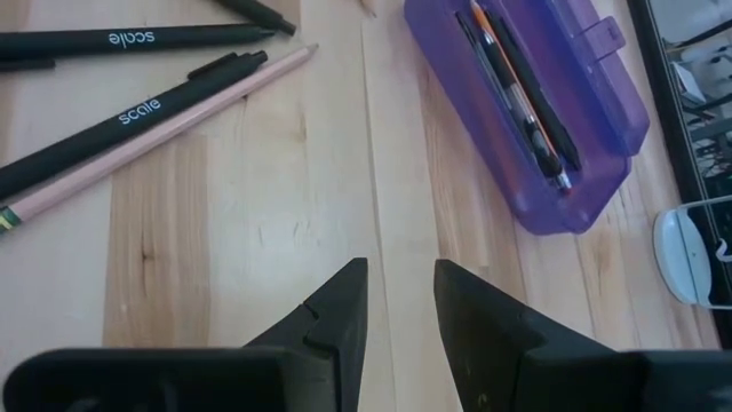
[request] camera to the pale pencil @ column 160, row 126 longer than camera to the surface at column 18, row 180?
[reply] yes
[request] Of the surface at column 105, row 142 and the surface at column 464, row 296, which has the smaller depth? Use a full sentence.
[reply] Between the surface at column 105, row 142 and the surface at column 464, row 296, the one more in the foreground is the surface at column 464, row 296.
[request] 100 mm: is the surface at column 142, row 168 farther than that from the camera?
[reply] yes
